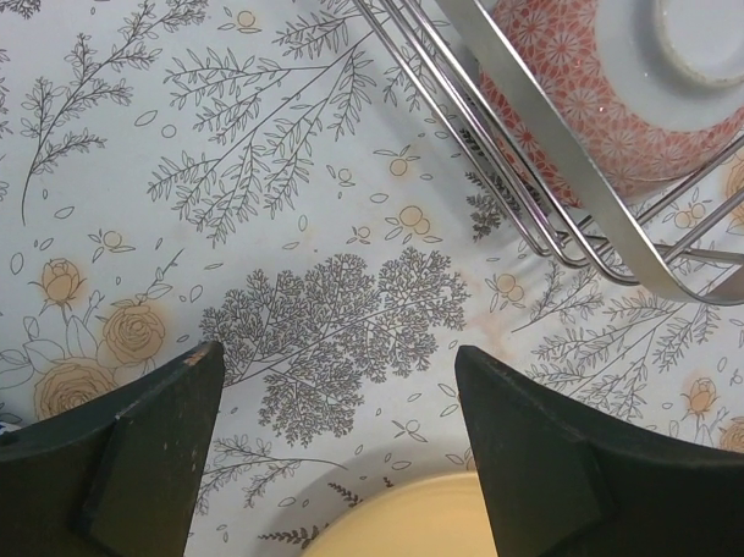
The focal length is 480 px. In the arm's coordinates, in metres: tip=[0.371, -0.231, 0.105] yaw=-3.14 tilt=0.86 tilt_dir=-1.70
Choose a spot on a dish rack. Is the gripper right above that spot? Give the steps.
Dish rack: pixel (634, 265)
Going straight down, the gripper lands at: (314, 330)
Offset right in the picture ≈ 0.082 m
Offset up in the picture ≈ 0.028 m
Picture right, in the arm's axes = (cos(yaw), sin(yaw)) = (cos(-3.14), sin(-3.14)) = (-1.000, -0.002)
Picture up, in the arm's axes = (-sin(yaw), cos(yaw)) = (0.002, -1.000)
Move = offset right × picture right + offset up × picture up = 0.082 × (-1.000, -0.002) + 0.028 × (0.002, -1.000) = (-0.082, -0.028) m
New position = tip + move = (0.371, -0.231) + (-0.082, -0.028) = (0.289, -0.259) m
Distance to move = √((-0.082)² + (-0.028)²) = 0.087 m
Lined up (within 0.02 m)? 0.087 ≥ 0.02, so no
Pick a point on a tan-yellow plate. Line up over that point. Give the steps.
Tan-yellow plate: pixel (422, 534)
Going straight down, the gripper lands at: (314, 330)
Offset right in the picture ≈ 0.056 m
Offset up in the picture ≈ -0.103 m
Picture right, in the arm's axes = (cos(yaw), sin(yaw)) = (cos(-3.14), sin(-3.14)) = (-1.000, -0.002)
Picture up, in the arm's axes = (-sin(yaw), cos(yaw)) = (0.002, -1.000)
Move = offset right × picture right + offset up × picture up = 0.056 × (-1.000, -0.002) + (-0.103) × (0.002, -1.000) = (-0.056, 0.103) m
New position = tip + move = (0.371, -0.231) + (-0.056, 0.103) = (0.315, -0.128) m
Distance to move = √((-0.056)² + 0.103²) = 0.117 m
Lined up before moving (within 0.02 m)? 0.117 ≥ 0.02, so no
